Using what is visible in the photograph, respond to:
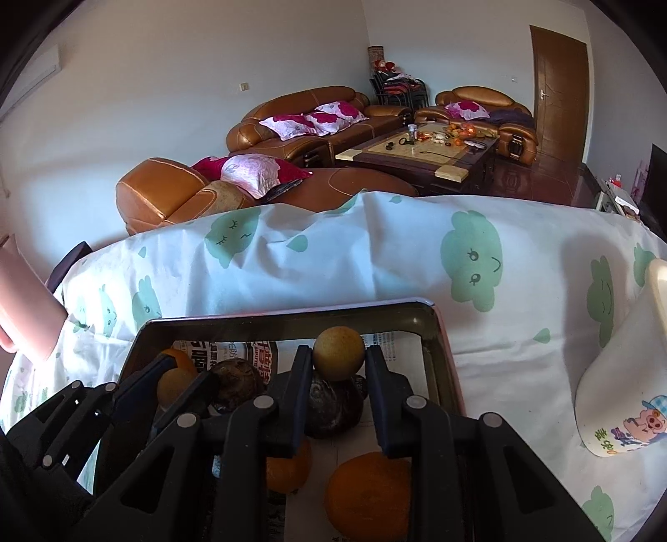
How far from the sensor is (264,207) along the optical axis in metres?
0.21

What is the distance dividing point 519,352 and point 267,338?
6.67 inches

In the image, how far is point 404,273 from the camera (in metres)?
0.15

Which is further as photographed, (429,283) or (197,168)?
(197,168)

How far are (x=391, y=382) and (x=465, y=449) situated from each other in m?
0.04

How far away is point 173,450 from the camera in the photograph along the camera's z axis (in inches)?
2.09

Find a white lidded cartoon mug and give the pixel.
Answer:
(621, 396)

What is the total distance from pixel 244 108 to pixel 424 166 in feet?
6.77

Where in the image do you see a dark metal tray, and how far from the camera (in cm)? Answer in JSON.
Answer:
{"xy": [292, 319], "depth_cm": 14.3}

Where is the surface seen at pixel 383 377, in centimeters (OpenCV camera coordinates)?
(1.8, 3.5, 9.3)

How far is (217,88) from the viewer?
1.72m

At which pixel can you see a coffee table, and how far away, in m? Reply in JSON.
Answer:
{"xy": [421, 154], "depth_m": 1.264}

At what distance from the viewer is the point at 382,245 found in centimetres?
15.6

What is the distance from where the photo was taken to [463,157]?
1.21m

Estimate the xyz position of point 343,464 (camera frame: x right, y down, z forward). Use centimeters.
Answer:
(0.3, 7.9, 9.5)

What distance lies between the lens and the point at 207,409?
0.11 meters

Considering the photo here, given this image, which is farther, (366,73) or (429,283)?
(366,73)

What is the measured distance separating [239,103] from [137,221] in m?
1.73

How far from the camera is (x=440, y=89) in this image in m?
2.74

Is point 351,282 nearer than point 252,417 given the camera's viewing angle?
No
